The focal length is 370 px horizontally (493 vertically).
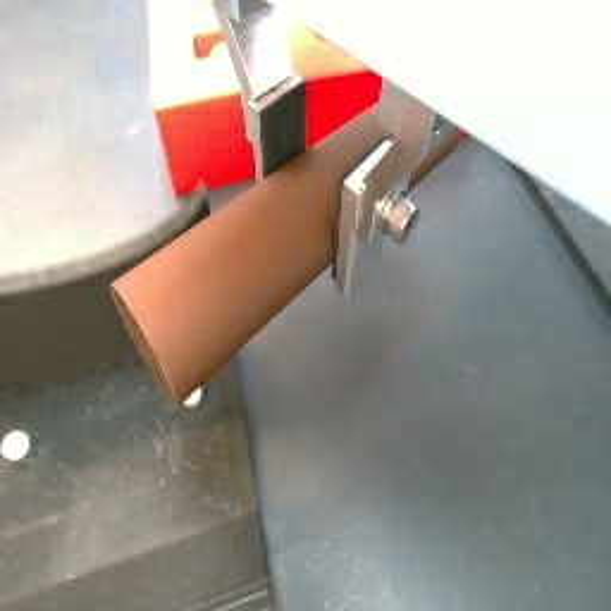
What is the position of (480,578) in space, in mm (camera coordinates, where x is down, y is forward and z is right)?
(84, 151, 75)

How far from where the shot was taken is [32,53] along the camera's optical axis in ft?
1.05

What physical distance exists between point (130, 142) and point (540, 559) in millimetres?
304

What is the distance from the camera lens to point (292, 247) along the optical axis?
0.387 ft

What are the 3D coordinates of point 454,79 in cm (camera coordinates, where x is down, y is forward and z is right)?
(-2.8, 6.0, 2.5)

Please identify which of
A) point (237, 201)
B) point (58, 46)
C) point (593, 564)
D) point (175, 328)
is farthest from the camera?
point (58, 46)

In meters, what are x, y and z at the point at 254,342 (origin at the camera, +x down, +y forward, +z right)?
(0.015, 0.199, -0.024)

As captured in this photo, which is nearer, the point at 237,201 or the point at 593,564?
the point at 237,201

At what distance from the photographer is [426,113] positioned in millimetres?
97

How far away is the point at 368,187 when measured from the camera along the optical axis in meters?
0.10

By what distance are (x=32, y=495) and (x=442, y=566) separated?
174 mm

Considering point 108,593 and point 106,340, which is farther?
point 106,340

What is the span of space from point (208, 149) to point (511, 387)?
199 millimetres

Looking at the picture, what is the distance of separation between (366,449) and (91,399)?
0.428 ft

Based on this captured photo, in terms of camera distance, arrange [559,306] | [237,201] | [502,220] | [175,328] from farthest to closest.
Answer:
[502,220], [559,306], [237,201], [175,328]

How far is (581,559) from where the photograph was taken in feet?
0.51

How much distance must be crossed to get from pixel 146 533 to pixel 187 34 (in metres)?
0.22

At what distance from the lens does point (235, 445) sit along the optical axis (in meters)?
0.17

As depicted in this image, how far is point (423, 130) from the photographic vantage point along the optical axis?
0.10 meters

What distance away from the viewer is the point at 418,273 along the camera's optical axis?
0.22 m

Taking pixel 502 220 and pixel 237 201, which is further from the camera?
pixel 502 220

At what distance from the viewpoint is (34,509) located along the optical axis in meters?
0.15

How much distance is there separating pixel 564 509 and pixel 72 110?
365mm
